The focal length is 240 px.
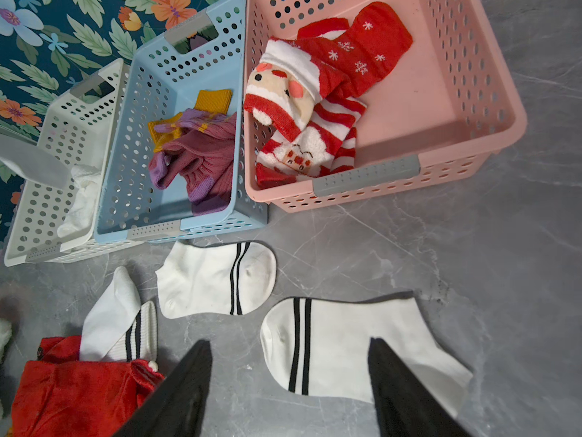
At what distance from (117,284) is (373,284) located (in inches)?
13.63

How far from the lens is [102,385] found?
31.4 centimetres

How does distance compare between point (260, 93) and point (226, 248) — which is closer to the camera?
point (260, 93)

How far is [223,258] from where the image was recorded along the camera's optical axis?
313 millimetres

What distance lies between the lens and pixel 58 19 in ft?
1.29

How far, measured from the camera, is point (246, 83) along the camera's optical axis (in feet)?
0.86

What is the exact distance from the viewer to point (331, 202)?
10.65 inches

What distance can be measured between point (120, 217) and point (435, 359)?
383 mm

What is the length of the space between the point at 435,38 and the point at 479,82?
110mm

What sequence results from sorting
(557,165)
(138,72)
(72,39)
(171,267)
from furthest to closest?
(72,39), (138,72), (171,267), (557,165)

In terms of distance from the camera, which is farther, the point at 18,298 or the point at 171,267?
the point at 18,298

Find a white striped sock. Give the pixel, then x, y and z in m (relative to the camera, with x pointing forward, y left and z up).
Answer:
[337, 340], at (0.243, -0.045, -0.110)

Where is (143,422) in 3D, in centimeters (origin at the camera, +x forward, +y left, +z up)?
(5.8, 3.5, -4.5)

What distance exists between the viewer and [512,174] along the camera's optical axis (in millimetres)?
228

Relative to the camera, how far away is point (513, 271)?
211mm

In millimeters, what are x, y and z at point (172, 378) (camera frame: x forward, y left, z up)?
(71, 35, -43)

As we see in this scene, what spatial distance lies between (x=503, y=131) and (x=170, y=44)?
17.00 inches

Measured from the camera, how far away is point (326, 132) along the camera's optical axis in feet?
0.83
